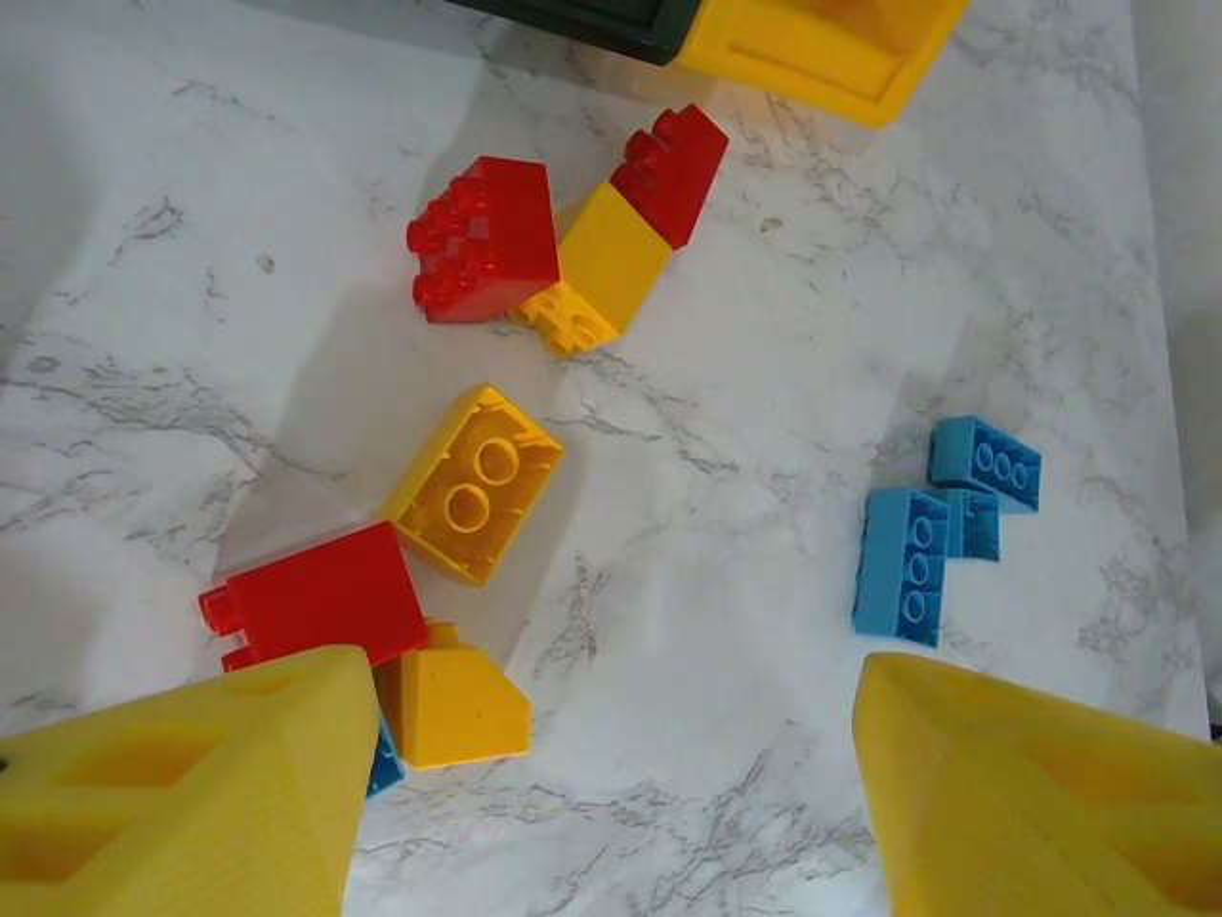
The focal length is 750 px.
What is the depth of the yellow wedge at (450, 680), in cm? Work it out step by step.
True size ≈ 3.5 cm
Edge pixels: (441, 623), (464, 763)
Size in the image = √((464 - 441)² + (763 - 623)²) = 142 px
Depth = focal length × true size / size in the image = 750 × 3.5 / 142 = 18.5 cm
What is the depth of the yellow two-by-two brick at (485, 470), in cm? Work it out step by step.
True size ≈ 4.9 cm
Edge pixels: (428, 554), (524, 414)
Size in the image = √((524 - 428)² + (554 - 414)²) = 170 px
Depth = focal length × true size / size in the image = 750 × 4.9 / 170 = 21.6 cm
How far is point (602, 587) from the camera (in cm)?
25.2
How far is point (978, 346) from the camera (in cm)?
39.9
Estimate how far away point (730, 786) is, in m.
0.275
